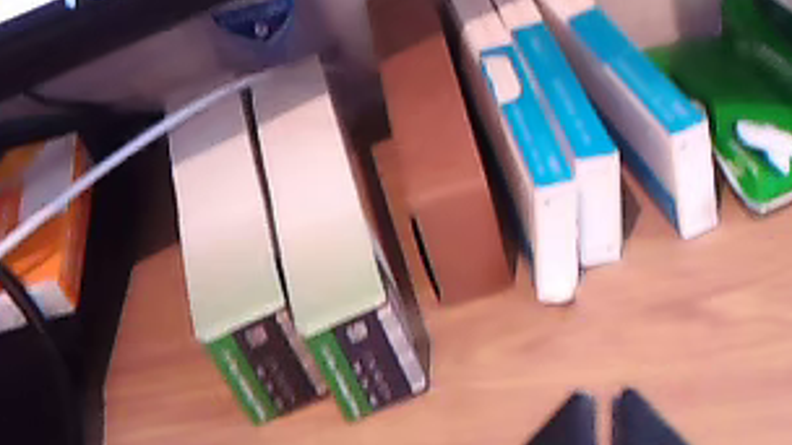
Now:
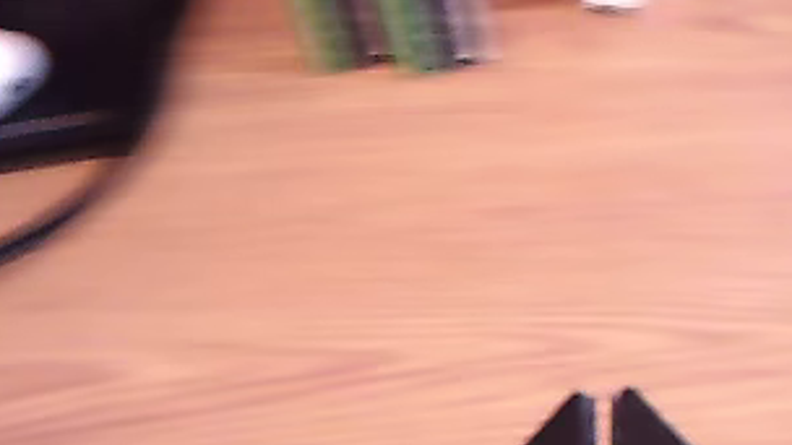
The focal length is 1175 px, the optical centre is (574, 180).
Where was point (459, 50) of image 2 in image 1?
[404, 386]
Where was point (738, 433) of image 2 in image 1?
out of view
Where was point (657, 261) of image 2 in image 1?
out of view
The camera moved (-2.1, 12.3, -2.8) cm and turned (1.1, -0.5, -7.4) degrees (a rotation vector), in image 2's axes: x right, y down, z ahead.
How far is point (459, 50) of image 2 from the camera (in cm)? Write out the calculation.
In image 1: (404, 386)
Lens distortion: small
Corrected for the turn = (404, 386) rotated by (-1.1, 0.5, 7.4) degrees = (387, 386)
Parallax in y = 386 - 50 = 336 px
Pixels from centre = 386 - 180 = 206 px
Depth = (focal length * move down - pixels from centre * move ahead) / parallax = (1175 * 12.3 - 206 * (-2.8)) / 336 = (14452.5 - (-576.8)) / 336 = 15029.3 / 336 = 44.7 cm
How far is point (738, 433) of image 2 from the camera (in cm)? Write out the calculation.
In image 1: out of view, so can't triangulate
Depth by eye: about 30.3 cm
